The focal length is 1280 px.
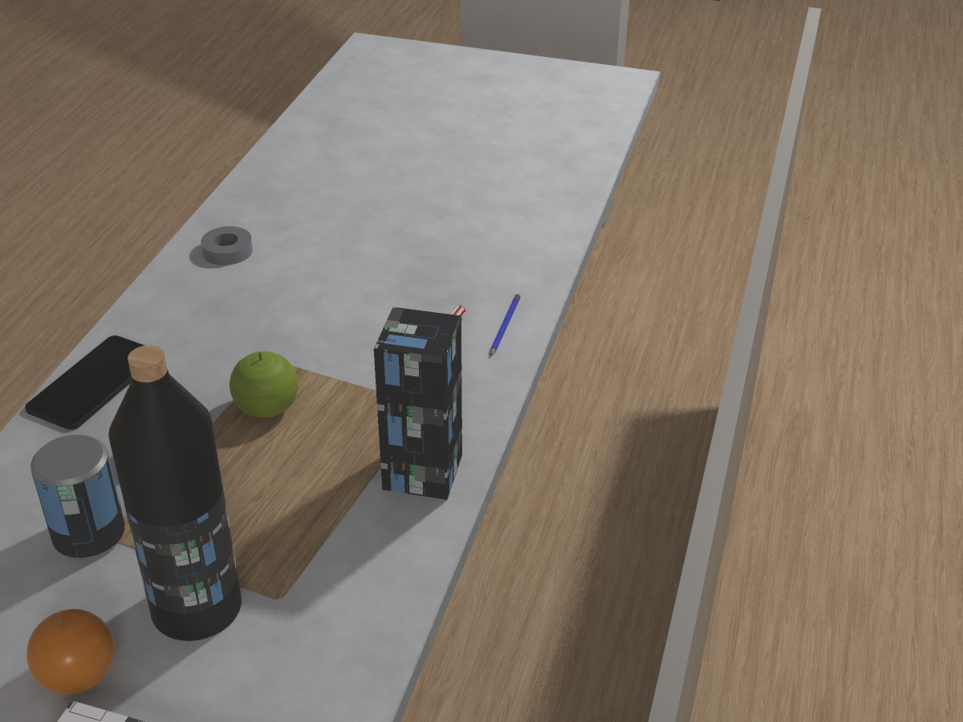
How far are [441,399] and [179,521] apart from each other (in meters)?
0.296

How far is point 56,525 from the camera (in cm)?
127.5

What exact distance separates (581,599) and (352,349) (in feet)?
2.655

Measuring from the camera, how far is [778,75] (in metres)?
3.779

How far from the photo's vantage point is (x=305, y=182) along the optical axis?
189.9 cm

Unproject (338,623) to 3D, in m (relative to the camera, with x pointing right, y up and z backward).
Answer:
(-0.139, -0.255, -1.241)

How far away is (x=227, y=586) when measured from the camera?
1.211 metres

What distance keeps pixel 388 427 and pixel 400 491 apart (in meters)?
0.091

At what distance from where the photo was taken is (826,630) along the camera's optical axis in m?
2.138

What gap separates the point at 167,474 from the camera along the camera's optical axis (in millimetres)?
1089

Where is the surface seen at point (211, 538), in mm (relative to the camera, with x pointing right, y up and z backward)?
(-245, -161, -1160)

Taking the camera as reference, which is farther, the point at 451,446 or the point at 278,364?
the point at 278,364

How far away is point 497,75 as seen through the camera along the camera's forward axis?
218.2cm

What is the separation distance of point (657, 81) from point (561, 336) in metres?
0.734

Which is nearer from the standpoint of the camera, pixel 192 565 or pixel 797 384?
pixel 192 565

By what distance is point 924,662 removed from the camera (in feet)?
6.845

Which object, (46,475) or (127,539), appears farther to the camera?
(127,539)

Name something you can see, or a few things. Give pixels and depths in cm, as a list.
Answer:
- pen (505, 324): 161.2 cm
